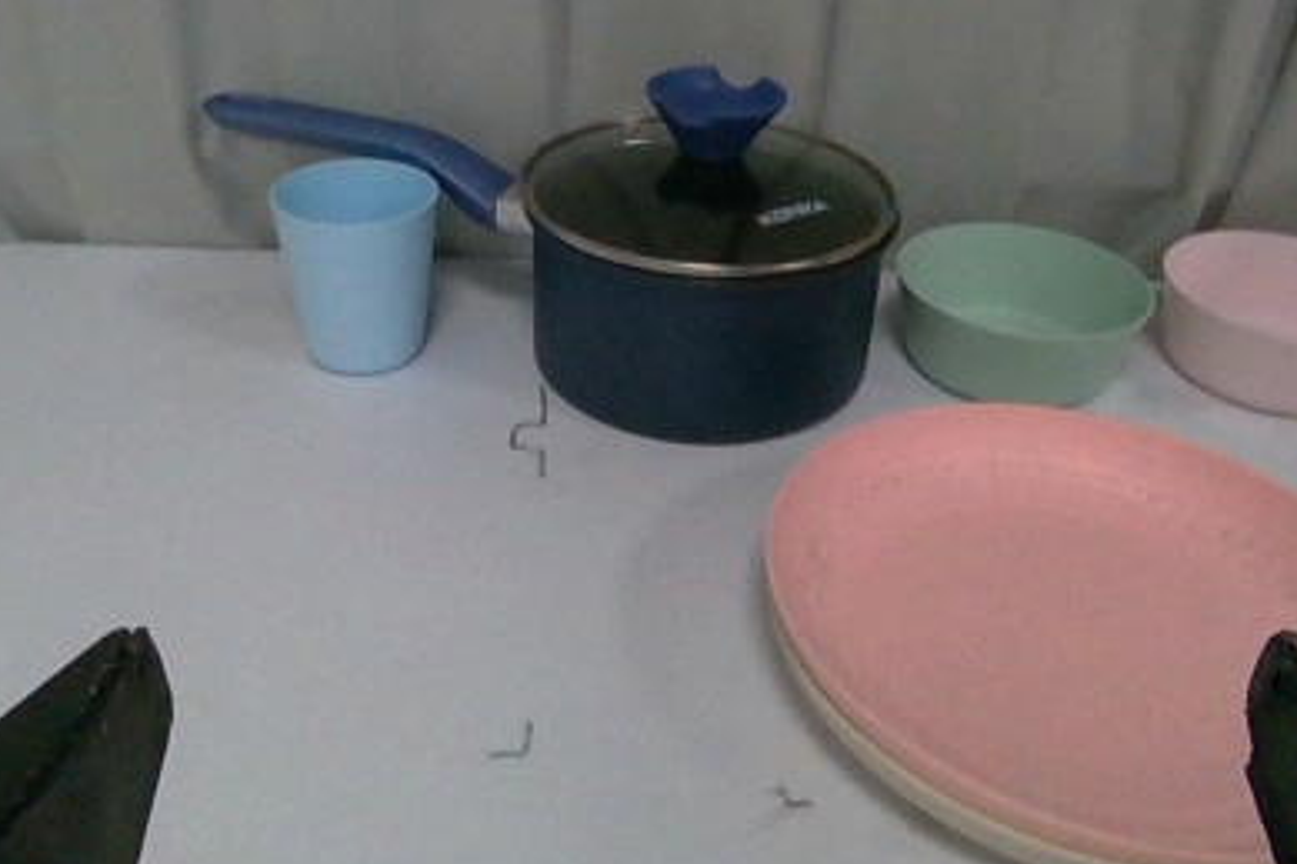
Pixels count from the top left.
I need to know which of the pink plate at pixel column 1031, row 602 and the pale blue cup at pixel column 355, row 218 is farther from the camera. The pale blue cup is the more distant one.
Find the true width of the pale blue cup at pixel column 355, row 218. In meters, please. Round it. roughly 0.06 m
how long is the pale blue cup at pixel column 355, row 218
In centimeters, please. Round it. Roughly 10 cm.
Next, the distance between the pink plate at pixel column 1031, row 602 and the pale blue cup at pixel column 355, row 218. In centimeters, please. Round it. Best guess: 35 cm.
